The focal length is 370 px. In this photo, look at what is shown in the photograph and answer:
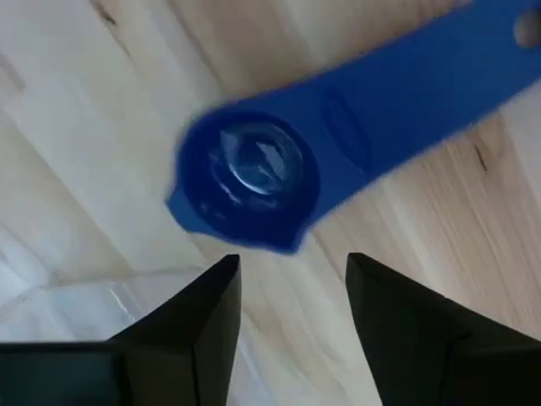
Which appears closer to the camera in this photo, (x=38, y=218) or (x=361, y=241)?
(x=361, y=241)

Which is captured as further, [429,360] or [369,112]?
[369,112]

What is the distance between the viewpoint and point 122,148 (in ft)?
0.514

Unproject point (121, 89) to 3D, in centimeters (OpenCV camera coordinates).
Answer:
(-6.0, -4.5, 14.5)

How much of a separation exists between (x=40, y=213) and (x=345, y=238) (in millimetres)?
156

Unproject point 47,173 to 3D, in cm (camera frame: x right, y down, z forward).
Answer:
(-10.8, -1.5, 17.3)

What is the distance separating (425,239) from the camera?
14.2 centimetres

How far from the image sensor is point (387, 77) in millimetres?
116

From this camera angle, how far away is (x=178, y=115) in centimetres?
14.4

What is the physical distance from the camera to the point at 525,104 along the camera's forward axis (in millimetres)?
115

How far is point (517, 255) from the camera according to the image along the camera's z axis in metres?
0.137

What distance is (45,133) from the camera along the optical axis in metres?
0.163

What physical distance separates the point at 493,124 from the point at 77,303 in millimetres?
226

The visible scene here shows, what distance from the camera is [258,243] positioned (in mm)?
150

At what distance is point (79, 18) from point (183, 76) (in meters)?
0.046

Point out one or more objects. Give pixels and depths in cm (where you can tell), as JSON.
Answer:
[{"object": "dark blue cup", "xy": [256, 175]}, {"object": "flat handle", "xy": [436, 73], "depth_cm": 11.3}]

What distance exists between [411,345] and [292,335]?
0.393 ft
